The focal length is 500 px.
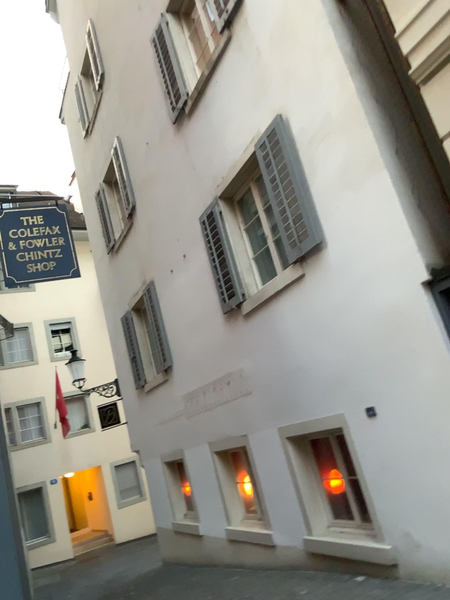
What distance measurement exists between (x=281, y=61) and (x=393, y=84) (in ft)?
3.70

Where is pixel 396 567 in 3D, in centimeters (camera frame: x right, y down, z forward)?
(146, 232, 422)

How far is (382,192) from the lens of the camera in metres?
3.93

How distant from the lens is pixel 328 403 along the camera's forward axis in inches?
188

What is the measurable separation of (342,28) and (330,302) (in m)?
2.41

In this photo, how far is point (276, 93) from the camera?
16.1 feet

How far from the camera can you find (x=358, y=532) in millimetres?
4727

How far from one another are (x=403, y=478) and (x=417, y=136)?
9.21ft

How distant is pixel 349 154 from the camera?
4195 mm

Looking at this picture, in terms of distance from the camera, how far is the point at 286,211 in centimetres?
495

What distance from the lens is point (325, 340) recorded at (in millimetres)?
4695

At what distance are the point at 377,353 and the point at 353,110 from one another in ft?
6.66

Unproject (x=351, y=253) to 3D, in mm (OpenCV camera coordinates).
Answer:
(1105, -350, 4297)

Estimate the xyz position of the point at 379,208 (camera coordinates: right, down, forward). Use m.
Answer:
(1.25, -0.68, 3.97)

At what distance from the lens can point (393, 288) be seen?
394 centimetres

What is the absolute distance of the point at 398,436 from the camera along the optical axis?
4055 millimetres
